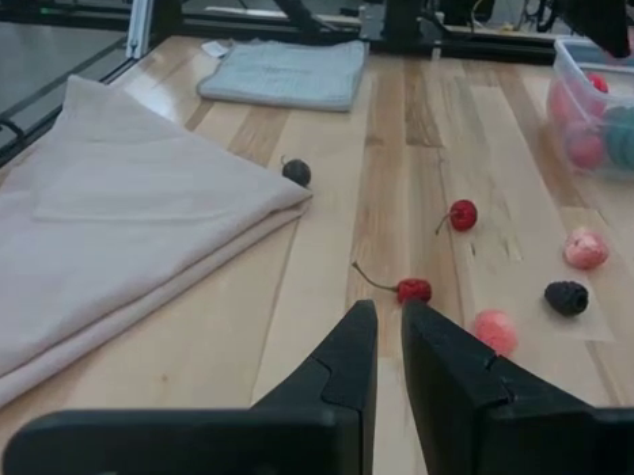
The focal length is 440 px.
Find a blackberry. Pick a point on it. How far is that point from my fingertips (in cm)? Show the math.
Where the fingertips would meet: at (389, 315), depth ≈ 10.9 cm
Blackberry: at (566, 297), depth ≈ 28.2 cm
Forward = object depth - fingertip depth = 28.2 - 10.9 = 17.3 cm
Right of the fingertips ≈ 13.1 cm
Down from the fingertips ≈ 1.9 cm
Distance = √(forward² + right² + down²) = √(17.3² + 13.1² + 1.9²) = 21.8 cm
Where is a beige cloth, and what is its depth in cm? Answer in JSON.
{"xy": [88, 251], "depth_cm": 30.0}
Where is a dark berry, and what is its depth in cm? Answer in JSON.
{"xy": [297, 170], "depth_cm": 37.6}
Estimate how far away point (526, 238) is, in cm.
34.9
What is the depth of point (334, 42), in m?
0.655
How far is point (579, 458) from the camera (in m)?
0.039
